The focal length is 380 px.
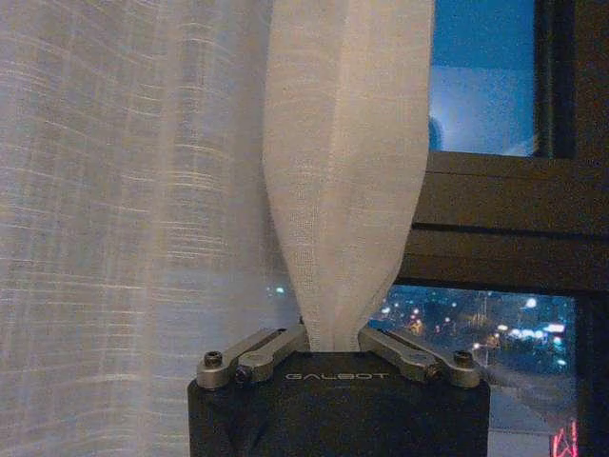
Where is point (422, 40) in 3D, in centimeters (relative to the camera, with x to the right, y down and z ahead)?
(6.0, -10.0, 19.2)

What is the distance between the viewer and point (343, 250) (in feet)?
0.57

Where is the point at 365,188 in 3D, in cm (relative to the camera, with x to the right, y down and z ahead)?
(2.8, -2.1, 17.9)

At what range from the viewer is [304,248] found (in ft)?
0.56

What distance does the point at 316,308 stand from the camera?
16.7cm

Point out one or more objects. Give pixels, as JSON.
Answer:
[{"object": "curtain", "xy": [343, 189]}]

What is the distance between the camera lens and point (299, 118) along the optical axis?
0.18 m

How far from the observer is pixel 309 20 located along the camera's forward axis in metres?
0.18

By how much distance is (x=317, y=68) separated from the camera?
0.18m

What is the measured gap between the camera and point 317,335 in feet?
0.54

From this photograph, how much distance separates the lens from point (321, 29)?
0.610 feet
